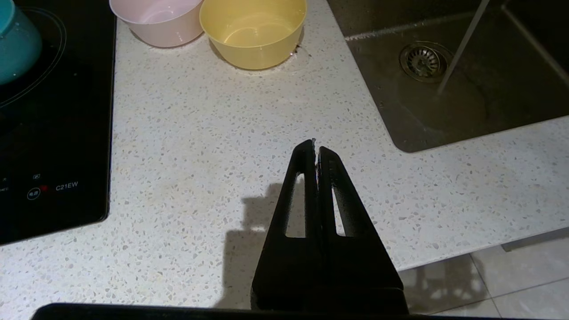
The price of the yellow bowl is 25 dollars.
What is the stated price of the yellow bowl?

The stated price of the yellow bowl is 25 dollars.

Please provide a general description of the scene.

The photograph shows a pale speckled kitchen countertop viewed from above, with a black cooktop on the left and a dark sink on the right. A pink bowl and a yellow bowl stand near the top edge, and a teal object rests on the cooktop. The black fingers of a gripper extend into the view from the bottom.

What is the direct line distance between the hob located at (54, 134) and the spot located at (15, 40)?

0.132 m.

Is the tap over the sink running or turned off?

It appears to be running.

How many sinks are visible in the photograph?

One sink.

